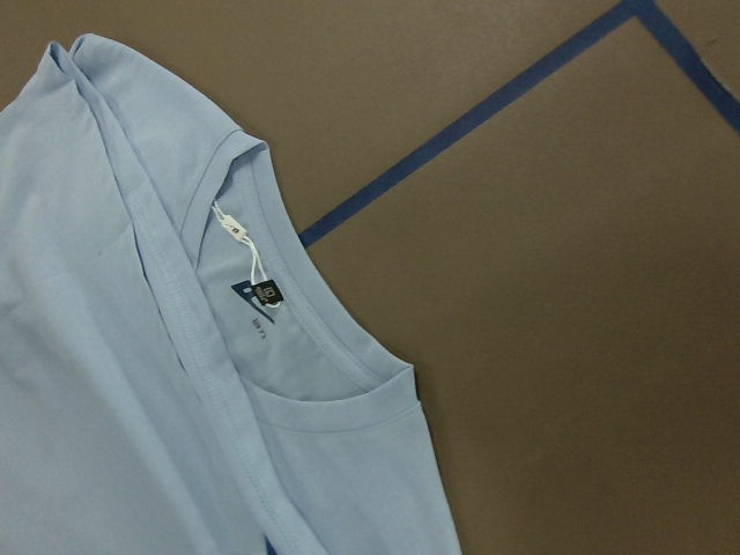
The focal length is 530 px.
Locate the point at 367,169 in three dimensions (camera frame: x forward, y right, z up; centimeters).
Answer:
(29.7, -0.2, 5.9)

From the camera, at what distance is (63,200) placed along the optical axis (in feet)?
1.251

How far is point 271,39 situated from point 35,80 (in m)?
0.210

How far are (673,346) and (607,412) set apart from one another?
0.041 meters

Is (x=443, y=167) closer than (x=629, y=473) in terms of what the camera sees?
No

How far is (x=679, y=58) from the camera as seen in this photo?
0.815 ft

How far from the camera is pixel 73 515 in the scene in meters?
0.346

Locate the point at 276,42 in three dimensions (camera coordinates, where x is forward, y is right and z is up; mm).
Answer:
(326, -58, 143)

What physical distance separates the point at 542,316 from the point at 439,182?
87mm

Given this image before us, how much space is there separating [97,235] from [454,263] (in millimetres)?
248

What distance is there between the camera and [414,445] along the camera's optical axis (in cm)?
27.1

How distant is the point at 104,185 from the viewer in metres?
0.368

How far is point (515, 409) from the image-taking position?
25.7 cm

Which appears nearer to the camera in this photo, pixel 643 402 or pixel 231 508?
pixel 643 402

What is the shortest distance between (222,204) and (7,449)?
0.238 meters

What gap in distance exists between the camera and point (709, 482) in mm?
227

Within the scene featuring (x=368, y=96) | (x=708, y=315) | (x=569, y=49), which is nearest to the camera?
(x=708, y=315)

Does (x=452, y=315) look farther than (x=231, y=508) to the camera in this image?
No

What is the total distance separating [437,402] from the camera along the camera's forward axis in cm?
27.1

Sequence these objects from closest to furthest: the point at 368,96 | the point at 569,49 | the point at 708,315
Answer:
the point at 708,315 < the point at 569,49 < the point at 368,96

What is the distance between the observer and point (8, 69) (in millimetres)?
419

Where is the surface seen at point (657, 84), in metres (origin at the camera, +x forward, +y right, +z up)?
(0.250, 0.134, 0.090)

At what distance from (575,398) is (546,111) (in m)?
0.141
